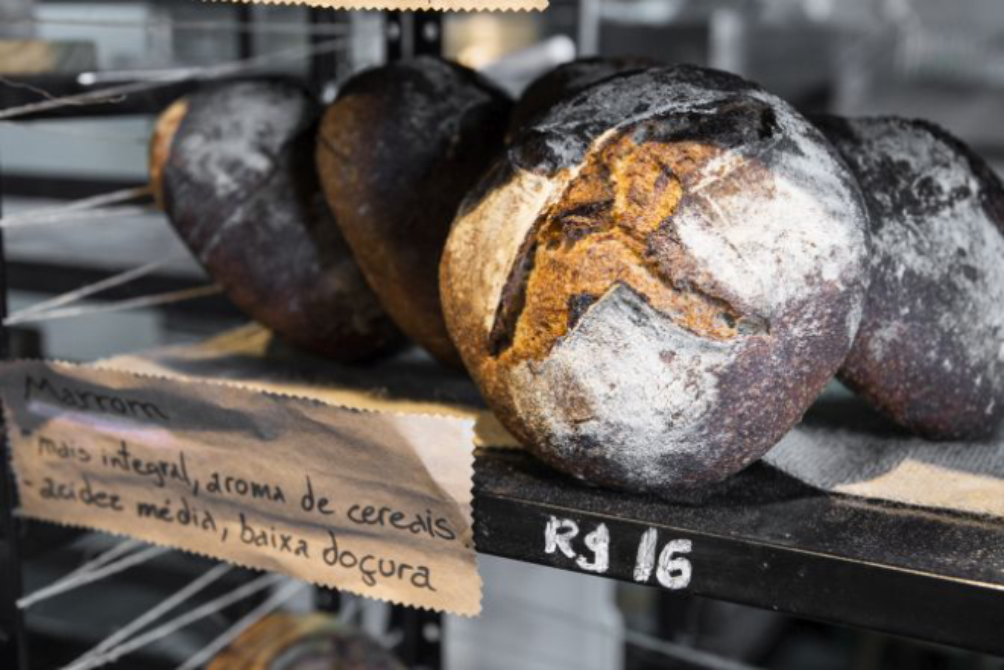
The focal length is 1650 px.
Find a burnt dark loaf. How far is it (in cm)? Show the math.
Pixel: (656, 277)
Edge pixels: (511, 429), (808, 125)
Size in pixels = √((808 − 511)² + (429 − 125)²) = 425 px
True size ≈ 20.0 cm
Depth = focal length × true size / size in pixels = 1650 × 20.0 / 425 = 77.6 cm
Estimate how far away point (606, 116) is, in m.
0.802
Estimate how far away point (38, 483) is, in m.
0.941
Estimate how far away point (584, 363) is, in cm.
77.0
